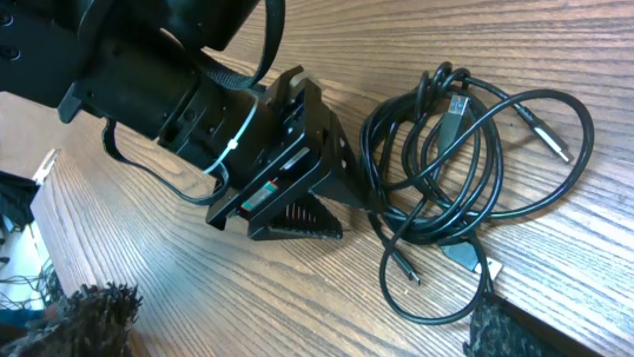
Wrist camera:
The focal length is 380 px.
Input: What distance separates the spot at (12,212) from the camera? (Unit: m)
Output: 2.979m
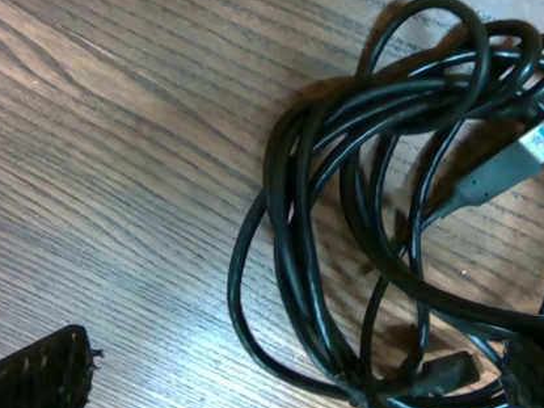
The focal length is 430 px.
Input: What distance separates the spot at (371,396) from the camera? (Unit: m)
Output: 0.155m
